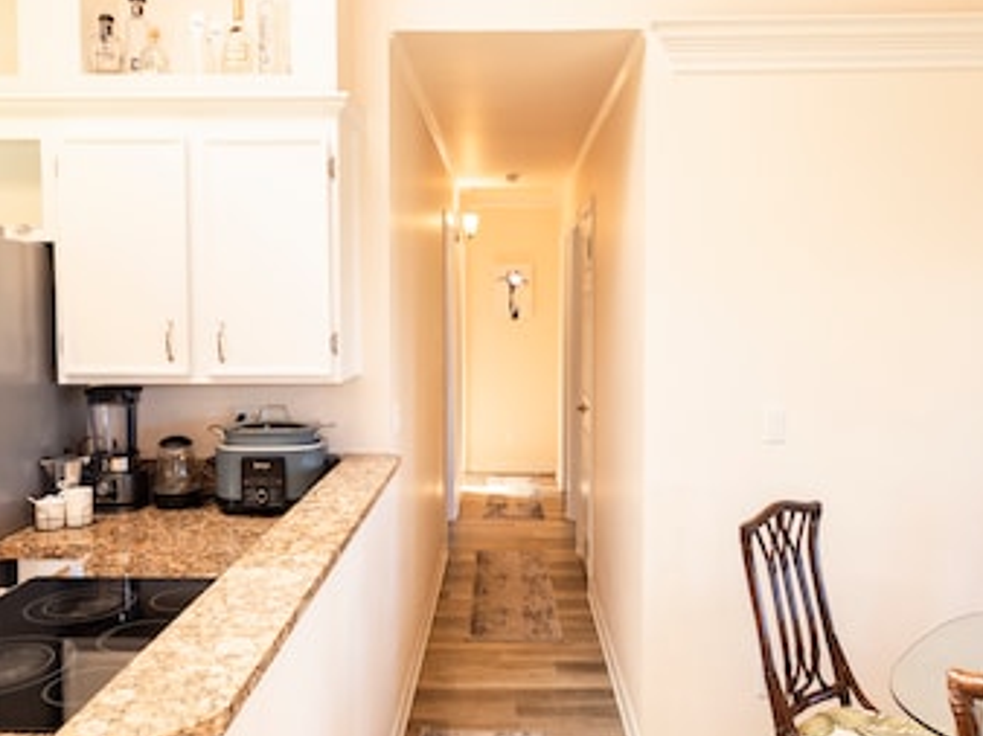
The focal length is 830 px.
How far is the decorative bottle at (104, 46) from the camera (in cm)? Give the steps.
Edge pixels: (106, 12), (106, 73)
Physical size ≈ 19.7 cm
Apparent size = 73 - 12 = 61 px
Depth = focal length × physical size / apparent size = 830 × 19.7 / 61 = 268.0 cm
